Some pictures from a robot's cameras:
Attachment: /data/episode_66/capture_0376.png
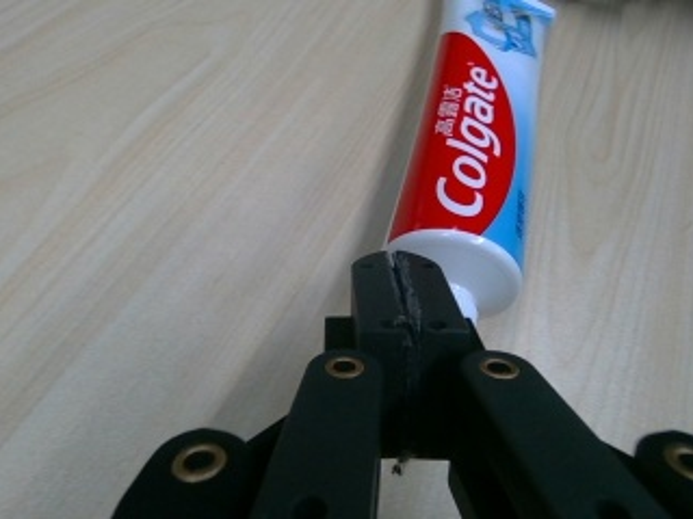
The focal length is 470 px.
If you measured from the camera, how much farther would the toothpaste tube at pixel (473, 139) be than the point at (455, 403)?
5.6 centimeters
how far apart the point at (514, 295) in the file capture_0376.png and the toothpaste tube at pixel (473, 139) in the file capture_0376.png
4.7 centimeters
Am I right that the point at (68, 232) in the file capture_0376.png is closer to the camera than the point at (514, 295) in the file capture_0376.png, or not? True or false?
false
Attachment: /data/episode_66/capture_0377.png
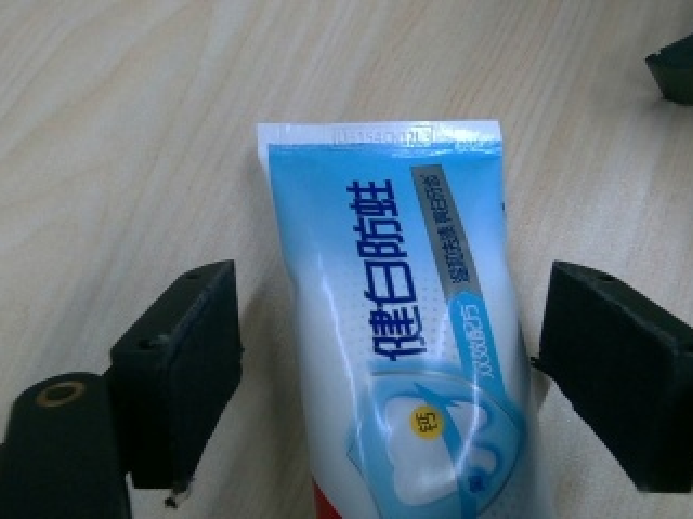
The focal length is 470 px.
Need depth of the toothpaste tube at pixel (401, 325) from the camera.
8.9 centimeters
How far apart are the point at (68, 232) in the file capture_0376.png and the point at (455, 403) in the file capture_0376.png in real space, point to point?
12.3 centimeters
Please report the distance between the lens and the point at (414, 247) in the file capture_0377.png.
9.8 centimeters
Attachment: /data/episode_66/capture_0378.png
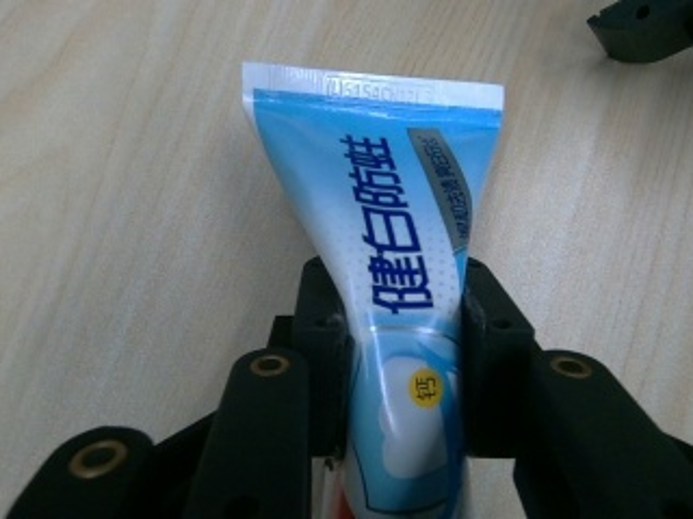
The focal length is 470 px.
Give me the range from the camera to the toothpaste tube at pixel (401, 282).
8.1 centimeters
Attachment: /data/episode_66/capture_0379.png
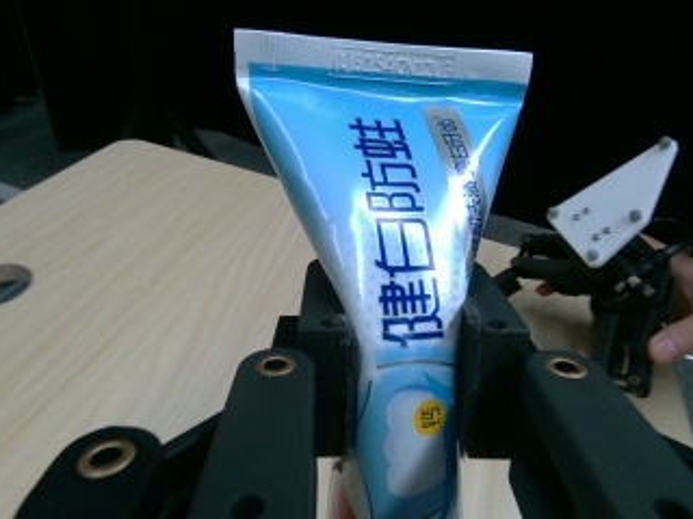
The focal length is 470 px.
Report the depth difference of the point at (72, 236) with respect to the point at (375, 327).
33.1 centimeters
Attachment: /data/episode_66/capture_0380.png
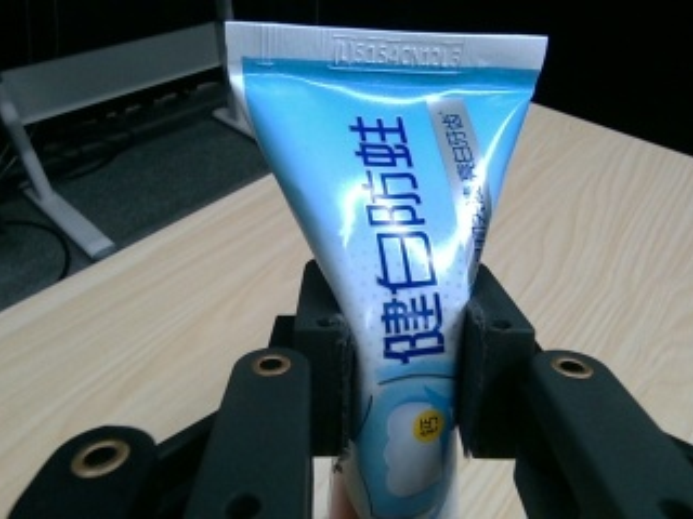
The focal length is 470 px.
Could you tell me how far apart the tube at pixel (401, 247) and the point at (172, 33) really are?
176.2 centimeters
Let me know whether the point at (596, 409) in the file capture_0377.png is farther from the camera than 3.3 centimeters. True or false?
true
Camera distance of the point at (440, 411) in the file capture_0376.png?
7.9 centimeters
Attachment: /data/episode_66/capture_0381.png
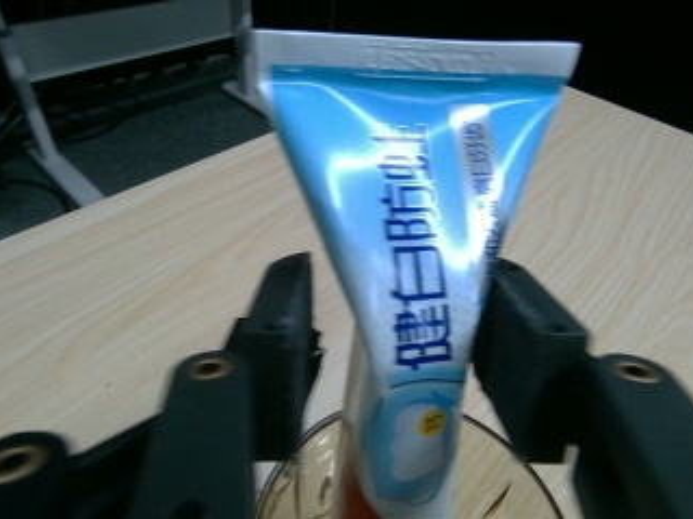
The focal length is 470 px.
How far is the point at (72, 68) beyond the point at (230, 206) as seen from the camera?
104.5 centimeters
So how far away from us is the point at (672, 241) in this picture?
36.7 centimeters
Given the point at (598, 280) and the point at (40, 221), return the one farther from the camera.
the point at (40, 221)
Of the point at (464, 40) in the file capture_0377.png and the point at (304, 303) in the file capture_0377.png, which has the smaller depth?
the point at (304, 303) in the file capture_0377.png
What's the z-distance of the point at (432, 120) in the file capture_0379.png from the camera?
9.5 centimeters
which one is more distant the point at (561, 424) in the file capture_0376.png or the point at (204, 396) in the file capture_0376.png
the point at (204, 396) in the file capture_0376.png
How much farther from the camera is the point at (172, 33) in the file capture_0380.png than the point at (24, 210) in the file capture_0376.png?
142.3 centimeters
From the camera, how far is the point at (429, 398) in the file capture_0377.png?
8.2 centimeters
